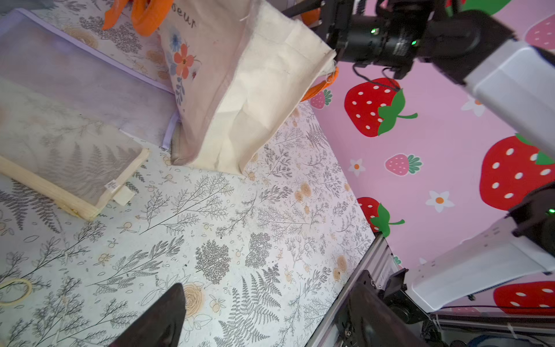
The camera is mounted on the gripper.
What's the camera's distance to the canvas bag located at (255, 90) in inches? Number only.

10.1

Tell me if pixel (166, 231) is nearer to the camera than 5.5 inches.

Nope

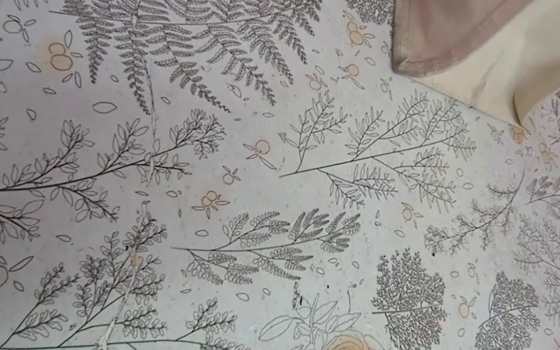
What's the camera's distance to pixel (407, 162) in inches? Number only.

12.4

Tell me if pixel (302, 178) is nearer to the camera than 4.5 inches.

Nope

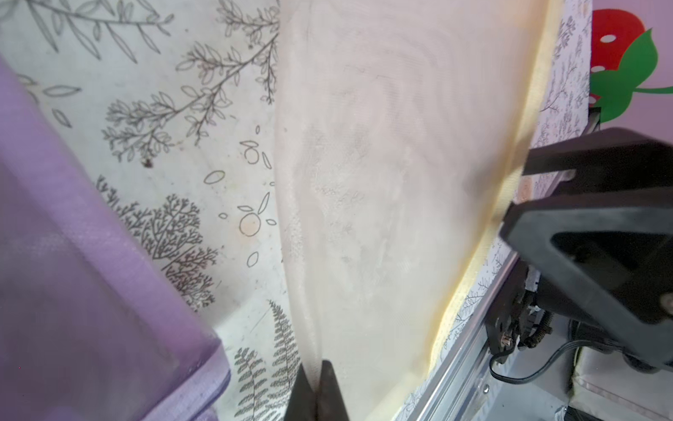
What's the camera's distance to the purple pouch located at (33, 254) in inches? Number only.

2.8

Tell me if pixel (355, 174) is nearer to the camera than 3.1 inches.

Nope

